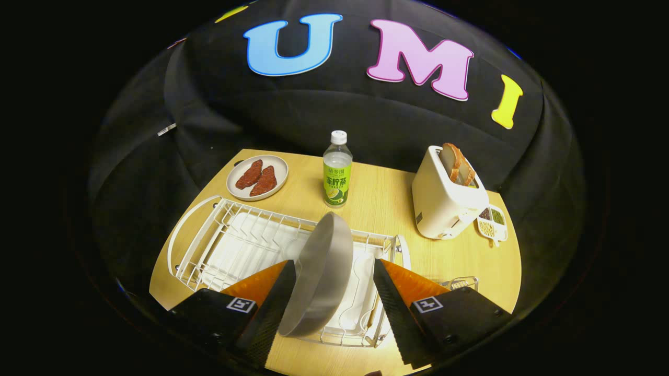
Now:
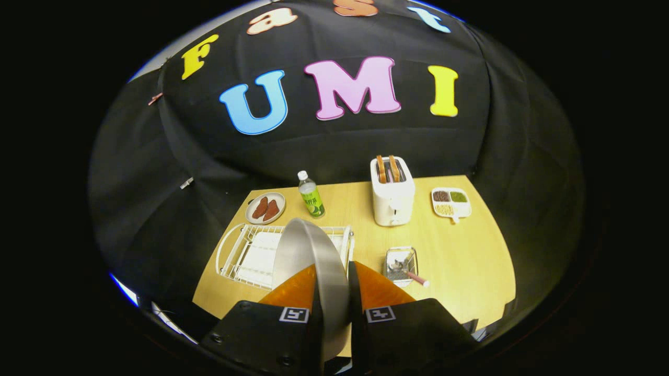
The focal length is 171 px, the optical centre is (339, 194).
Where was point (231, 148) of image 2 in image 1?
[233, 91]
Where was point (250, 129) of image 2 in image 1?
[267, 69]
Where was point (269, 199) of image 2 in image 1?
[265, 164]
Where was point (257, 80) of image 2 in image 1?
[303, 19]
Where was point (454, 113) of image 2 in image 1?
[510, 126]
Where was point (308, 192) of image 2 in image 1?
[338, 167]
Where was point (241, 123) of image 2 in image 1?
[259, 61]
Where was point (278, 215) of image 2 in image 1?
[274, 192]
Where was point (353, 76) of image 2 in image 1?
[428, 48]
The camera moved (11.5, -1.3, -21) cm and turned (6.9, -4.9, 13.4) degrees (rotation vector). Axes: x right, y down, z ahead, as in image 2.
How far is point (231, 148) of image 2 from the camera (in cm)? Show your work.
Same point in image 1: (233, 91)
Lens distortion: too large to triangulate
Depth by eye ≈ 70.6 cm
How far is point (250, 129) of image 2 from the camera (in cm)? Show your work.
Same point in image 1: (267, 69)
Lens distortion: too large to triangulate
Depth by eye ≈ 64.2 cm
